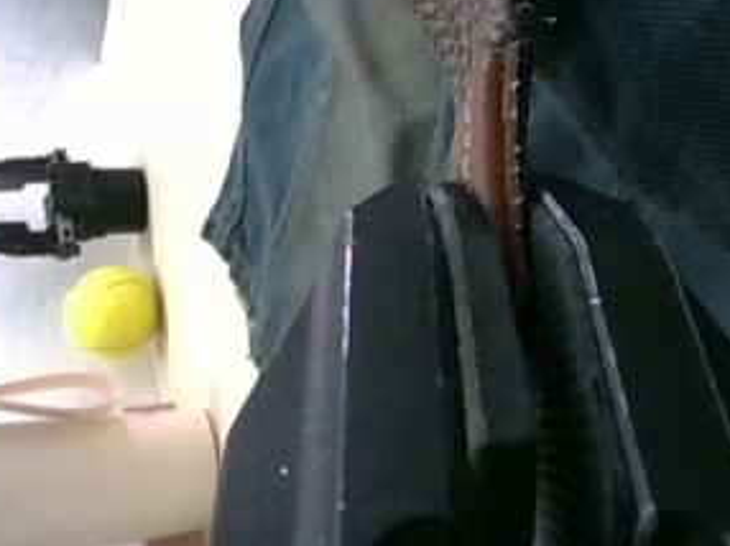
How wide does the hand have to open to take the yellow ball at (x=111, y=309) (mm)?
63 mm
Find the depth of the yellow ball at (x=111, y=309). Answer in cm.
69.3 cm
